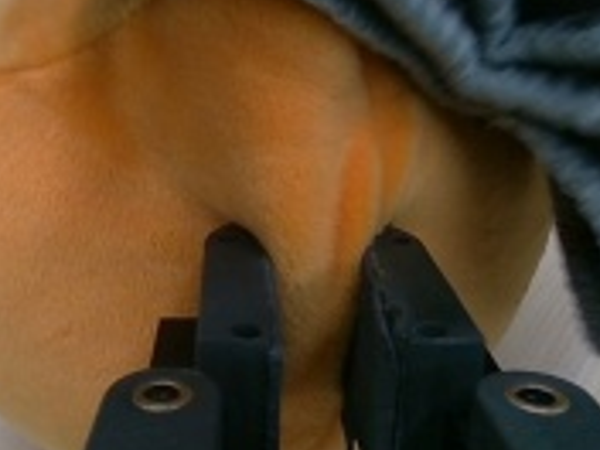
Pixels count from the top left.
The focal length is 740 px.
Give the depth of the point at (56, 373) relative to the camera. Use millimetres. Roughly 103 mm from the viewpoint.
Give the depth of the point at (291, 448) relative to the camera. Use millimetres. Roughly 102 mm from the viewpoint.
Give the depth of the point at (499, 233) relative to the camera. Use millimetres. Roughly 121 mm from the viewpoint.
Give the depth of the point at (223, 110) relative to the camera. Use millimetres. Roughly 88 mm from the viewpoint.
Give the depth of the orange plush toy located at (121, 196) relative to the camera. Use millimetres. Roughly 96 mm from the viewpoint.
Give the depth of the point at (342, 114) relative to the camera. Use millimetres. Roughly 87 mm from the viewpoint.
